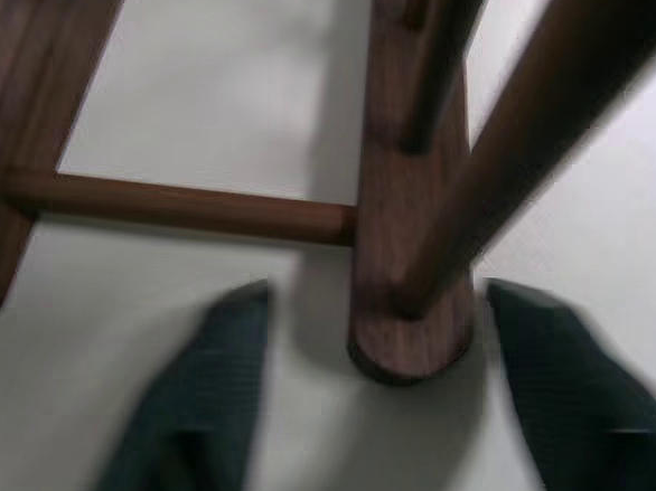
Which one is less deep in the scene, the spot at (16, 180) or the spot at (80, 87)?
the spot at (16, 180)
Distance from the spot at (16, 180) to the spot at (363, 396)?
4.0 inches
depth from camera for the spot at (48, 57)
4.7 inches
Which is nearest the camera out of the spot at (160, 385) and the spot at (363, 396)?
the spot at (160, 385)
